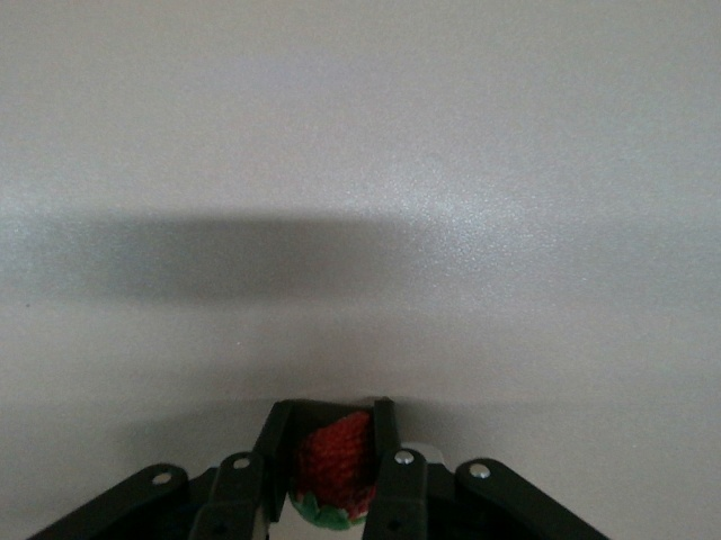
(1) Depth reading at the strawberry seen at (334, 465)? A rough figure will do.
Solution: 137 millimetres
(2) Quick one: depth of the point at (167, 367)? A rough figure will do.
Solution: 149 millimetres
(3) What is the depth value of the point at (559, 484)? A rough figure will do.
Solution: 156 millimetres
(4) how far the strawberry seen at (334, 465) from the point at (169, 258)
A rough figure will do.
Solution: 87 millimetres
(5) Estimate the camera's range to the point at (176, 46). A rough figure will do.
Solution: 143 millimetres
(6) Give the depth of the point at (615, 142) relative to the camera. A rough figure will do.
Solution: 149 millimetres
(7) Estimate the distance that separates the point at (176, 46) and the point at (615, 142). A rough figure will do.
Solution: 152 millimetres
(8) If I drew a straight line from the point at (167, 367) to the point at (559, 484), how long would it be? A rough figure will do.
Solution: 145 millimetres
